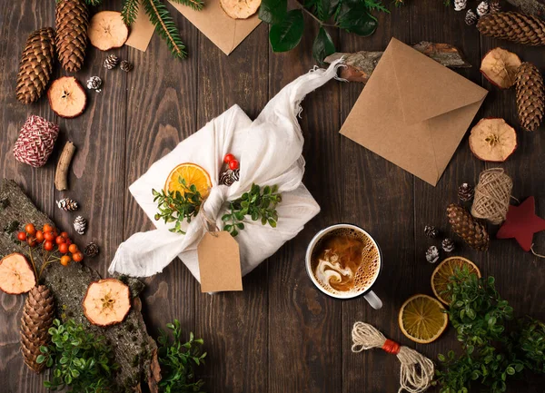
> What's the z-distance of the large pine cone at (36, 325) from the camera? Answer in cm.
102.6 cm
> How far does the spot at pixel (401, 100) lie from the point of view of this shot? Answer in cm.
104.4 cm
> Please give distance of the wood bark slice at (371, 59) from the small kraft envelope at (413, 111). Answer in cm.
8.3 cm
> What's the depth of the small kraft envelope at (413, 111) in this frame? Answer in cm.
104.3 cm
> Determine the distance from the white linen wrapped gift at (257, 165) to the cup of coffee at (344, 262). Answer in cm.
15.3 cm
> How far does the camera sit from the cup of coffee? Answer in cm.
99.9 cm
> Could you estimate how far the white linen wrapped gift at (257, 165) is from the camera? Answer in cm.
100.5 cm
